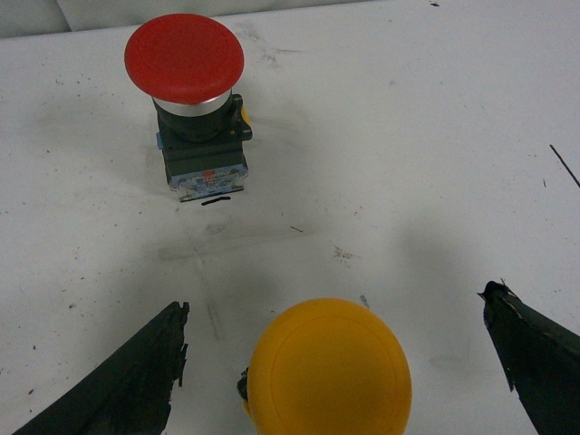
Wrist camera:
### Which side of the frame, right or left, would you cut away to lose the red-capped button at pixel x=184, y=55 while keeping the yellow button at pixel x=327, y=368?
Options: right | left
left

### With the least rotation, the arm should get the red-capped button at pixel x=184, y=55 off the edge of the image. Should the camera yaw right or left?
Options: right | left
right

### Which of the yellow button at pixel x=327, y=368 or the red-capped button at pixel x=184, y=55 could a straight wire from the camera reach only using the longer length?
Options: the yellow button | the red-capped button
the red-capped button

